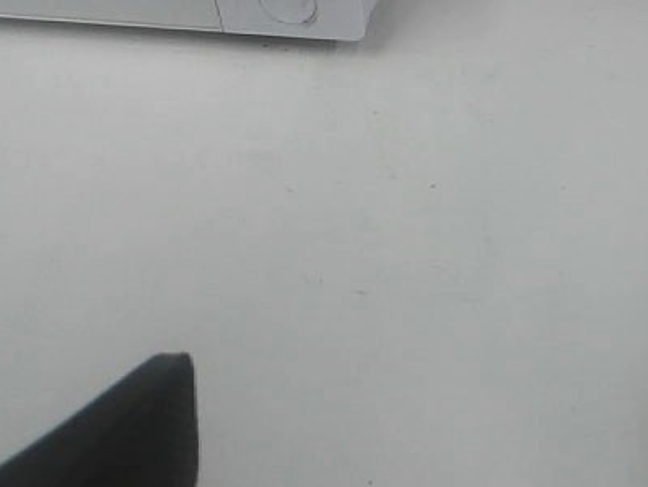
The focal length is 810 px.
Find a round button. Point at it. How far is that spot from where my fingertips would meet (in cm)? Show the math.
Where the fingertips would meet: pixel (429, 410), depth ≈ 12.0 cm
Round button: pixel (288, 2), depth ≈ 50.2 cm
Ahead = object depth - fingertip depth = 50.2 - 12.0 = 38.2 cm
Right of the fingertips ≈ -8.6 cm
Down from the fingertips ≈ -15.3 cm
Total distance = √(ahead² + right² + down²) = √(38.2² + (-8.6)² + (-15.3)²) = 42.0 cm
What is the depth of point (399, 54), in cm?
53.8
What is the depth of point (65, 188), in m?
0.469
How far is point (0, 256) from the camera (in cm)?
43.9
